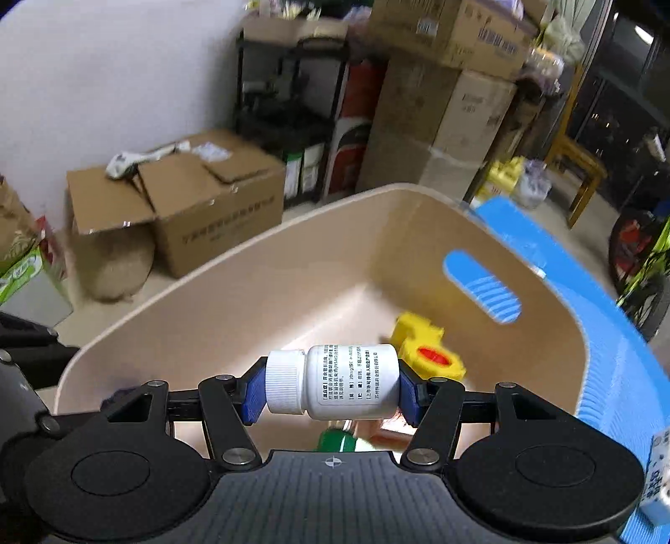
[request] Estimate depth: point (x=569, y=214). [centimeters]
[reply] 156.7 cm
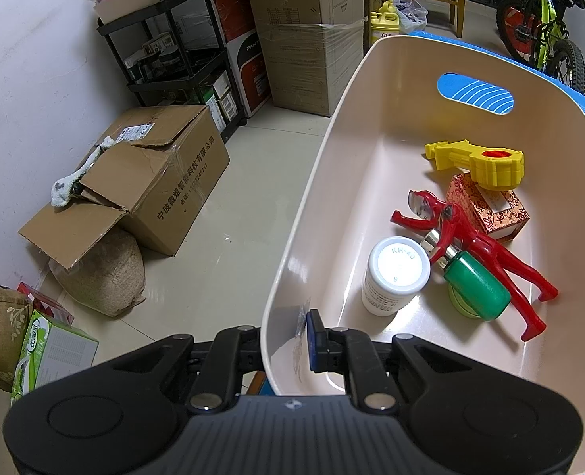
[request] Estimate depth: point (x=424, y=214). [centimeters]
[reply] 23.0 cm
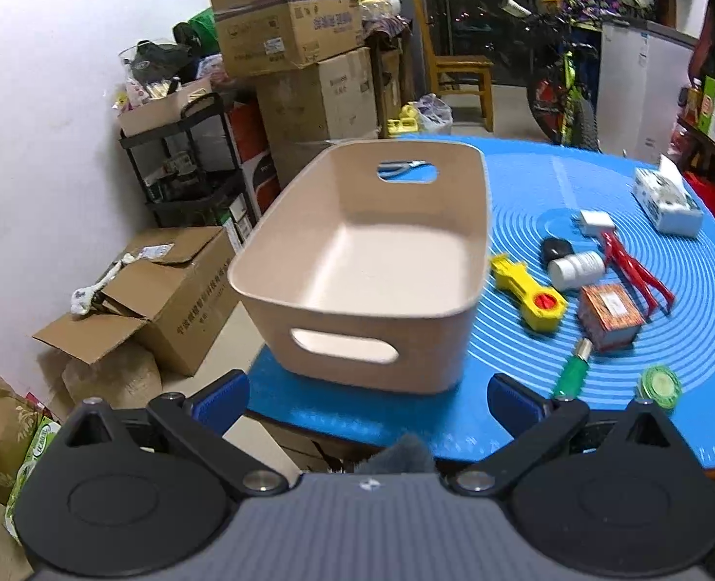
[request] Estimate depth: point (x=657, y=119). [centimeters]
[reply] 106.0 cm
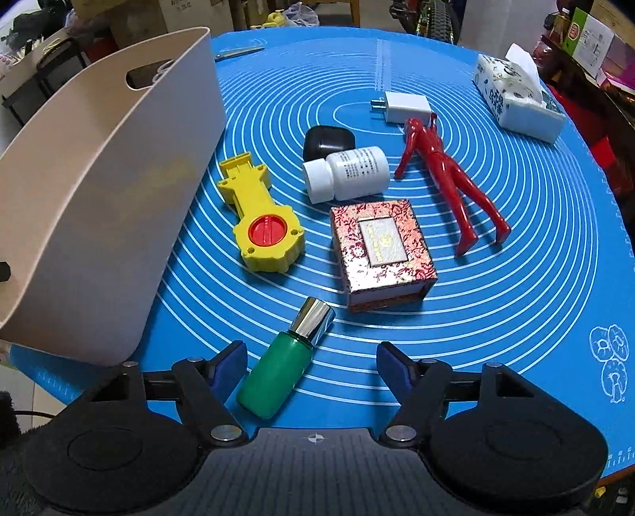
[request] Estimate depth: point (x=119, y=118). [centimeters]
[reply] 27.5 cm
